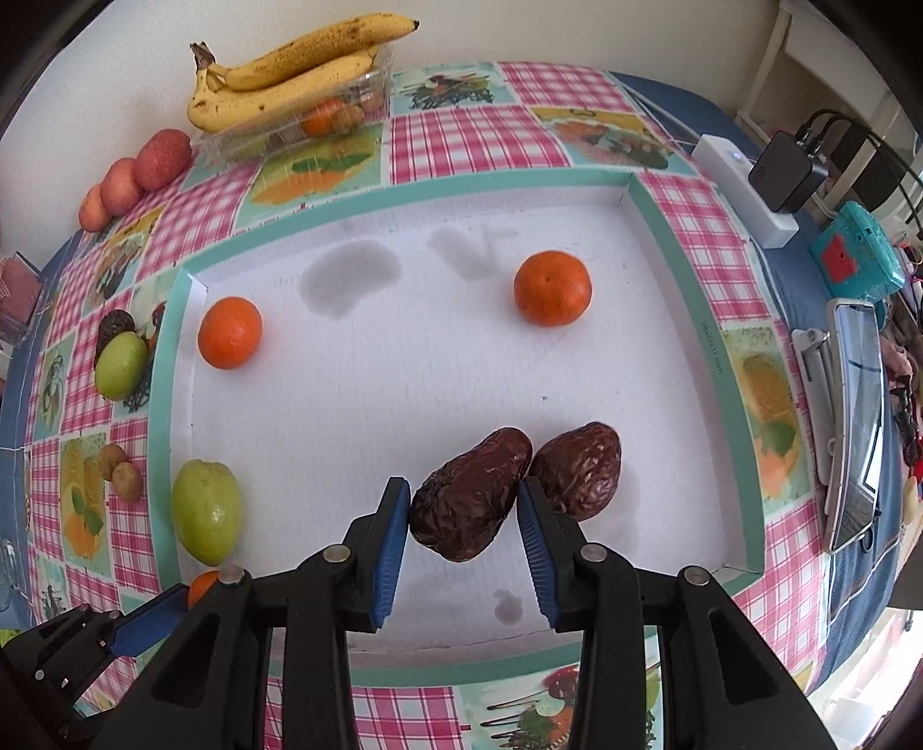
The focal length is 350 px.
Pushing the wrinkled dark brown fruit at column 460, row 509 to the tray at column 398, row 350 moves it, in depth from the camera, farther
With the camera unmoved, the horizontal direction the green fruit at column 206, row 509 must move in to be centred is right.
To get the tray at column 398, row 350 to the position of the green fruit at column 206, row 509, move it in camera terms 3.2 inches to the left, 2.8 inches down and 1.9 inches back.
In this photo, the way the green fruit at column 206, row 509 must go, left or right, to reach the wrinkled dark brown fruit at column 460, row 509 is right.
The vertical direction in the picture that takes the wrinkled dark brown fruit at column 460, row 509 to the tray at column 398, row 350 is up.
